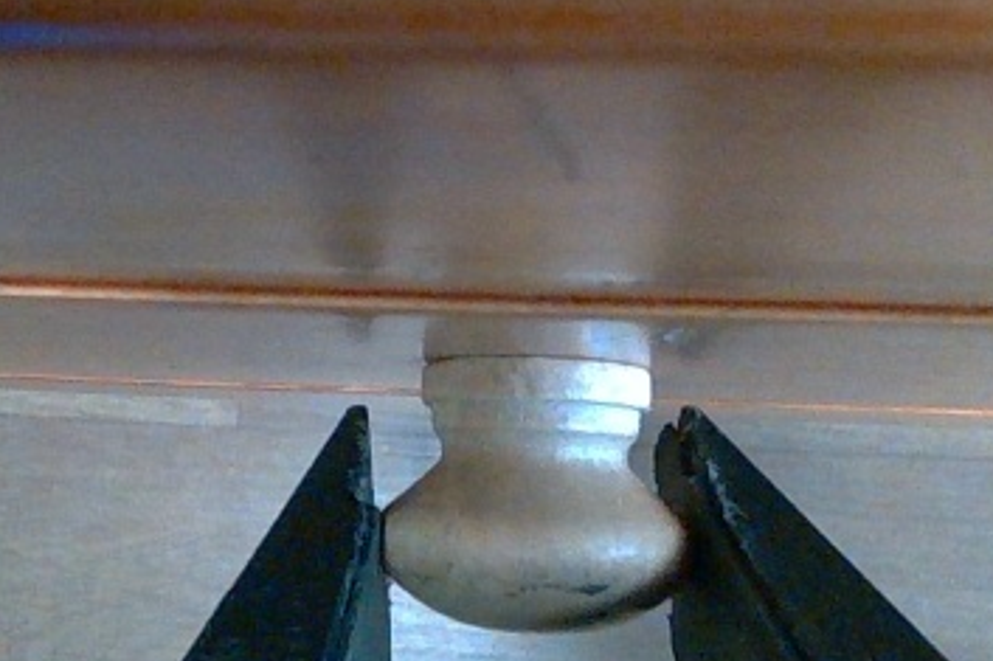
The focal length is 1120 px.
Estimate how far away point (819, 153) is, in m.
0.065
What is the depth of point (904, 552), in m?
0.383
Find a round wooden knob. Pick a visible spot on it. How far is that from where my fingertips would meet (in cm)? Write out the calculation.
Where the fingertips would meet: pixel (493, 440), depth ≈ 10.0 cm
Round wooden knob: pixel (530, 527), depth ≈ 8.2 cm
Forward = object depth − fingertip depth = 8.2 − 10.0 = -1.8 cm
Right of the fingertips ≈ 0.1 cm
Down from the fingertips ≈ 0.2 cm
Total distance = √(forward² + right² + down²) = √((-1.8)² + 0.1² + 0.2²) = 1.8 cm
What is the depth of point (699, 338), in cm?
9.3
